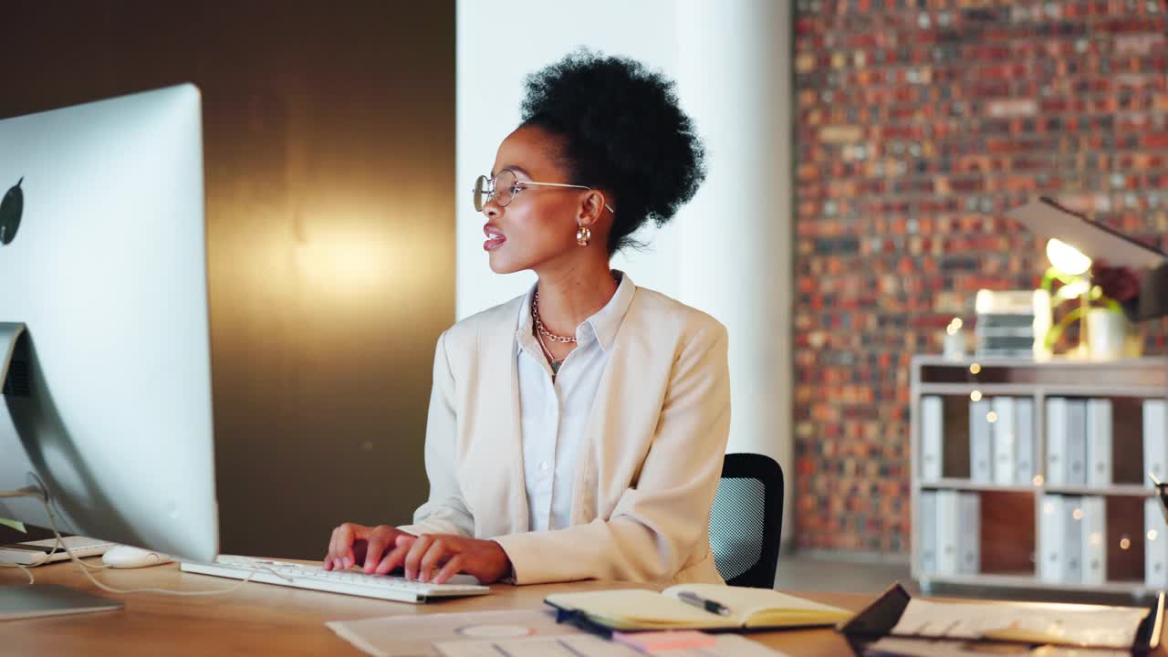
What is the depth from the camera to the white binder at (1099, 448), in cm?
437.9
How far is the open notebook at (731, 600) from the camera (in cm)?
106.2
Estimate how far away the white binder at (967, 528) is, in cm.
456.2
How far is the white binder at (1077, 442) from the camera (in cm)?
441.4
